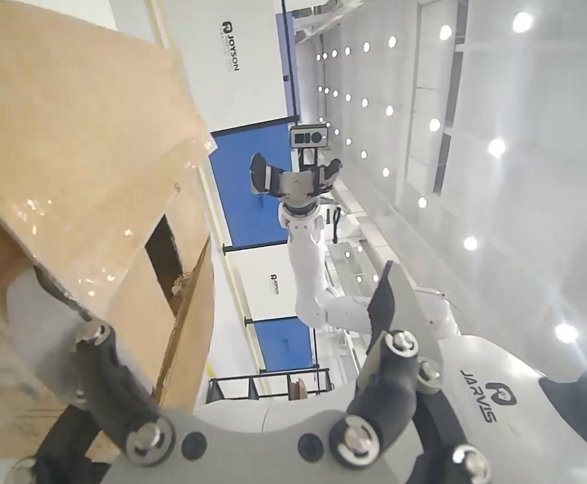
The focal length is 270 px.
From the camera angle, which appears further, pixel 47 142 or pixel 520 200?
pixel 520 200

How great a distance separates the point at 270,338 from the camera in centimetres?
424.3

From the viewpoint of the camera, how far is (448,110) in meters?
5.101

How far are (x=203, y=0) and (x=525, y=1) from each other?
4192 mm

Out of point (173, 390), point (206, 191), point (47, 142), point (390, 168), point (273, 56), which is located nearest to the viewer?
point (47, 142)

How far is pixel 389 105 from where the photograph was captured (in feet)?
20.332

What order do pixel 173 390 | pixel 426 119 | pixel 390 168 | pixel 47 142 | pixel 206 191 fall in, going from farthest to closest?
pixel 390 168, pixel 426 119, pixel 206 191, pixel 173 390, pixel 47 142

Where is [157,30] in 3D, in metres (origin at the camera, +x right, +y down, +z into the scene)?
(-1.155, -1.828, 2.192)

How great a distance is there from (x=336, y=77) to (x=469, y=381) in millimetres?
7740

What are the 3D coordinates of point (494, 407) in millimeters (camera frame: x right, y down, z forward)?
(242, 198, 334)

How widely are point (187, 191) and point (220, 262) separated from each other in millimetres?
3148

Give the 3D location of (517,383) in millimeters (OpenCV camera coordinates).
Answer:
(293, 184, 368)

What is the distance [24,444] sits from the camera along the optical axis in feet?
0.404

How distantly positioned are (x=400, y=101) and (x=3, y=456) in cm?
696.1

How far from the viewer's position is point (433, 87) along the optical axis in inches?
206.05

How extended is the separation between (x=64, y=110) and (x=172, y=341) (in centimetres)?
18.4

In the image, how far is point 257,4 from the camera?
7.268ft

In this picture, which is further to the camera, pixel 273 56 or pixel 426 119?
pixel 426 119

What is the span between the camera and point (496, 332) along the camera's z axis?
508.3 cm

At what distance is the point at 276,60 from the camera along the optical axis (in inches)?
97.01

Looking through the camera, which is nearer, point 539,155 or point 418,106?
point 539,155

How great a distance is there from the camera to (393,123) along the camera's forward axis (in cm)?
623.6

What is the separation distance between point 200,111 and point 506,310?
558.2 centimetres
